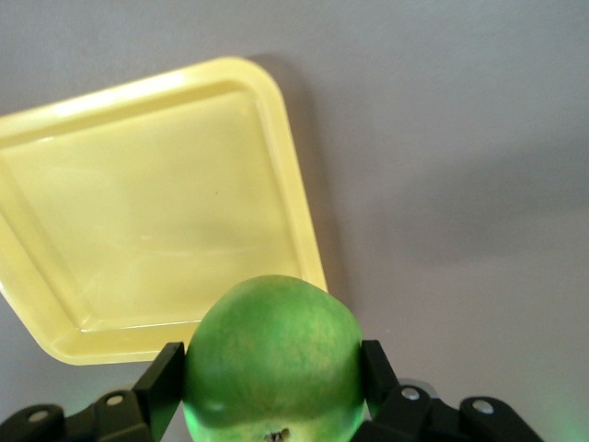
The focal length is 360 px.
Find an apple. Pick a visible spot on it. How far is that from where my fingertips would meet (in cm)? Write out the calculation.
Where the fingertips would meet: pixel (273, 352), depth ≈ 16.4 cm
Apple: pixel (272, 368), depth ≈ 12.4 cm
Ahead = object depth - fingertip depth = 12.4 - 16.4 = -4.0 cm
Right of the fingertips ≈ 0.3 cm
Down from the fingertips ≈ -0.9 cm
Straight-line distance = sqrt(ahead^2 + right^2 + down^2) = sqrt((-4.0)^2 + 0.3^2 + (-0.9)^2) = 4.1 cm
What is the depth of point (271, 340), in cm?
12.9
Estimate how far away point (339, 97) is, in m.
0.26
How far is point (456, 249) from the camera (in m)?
0.31
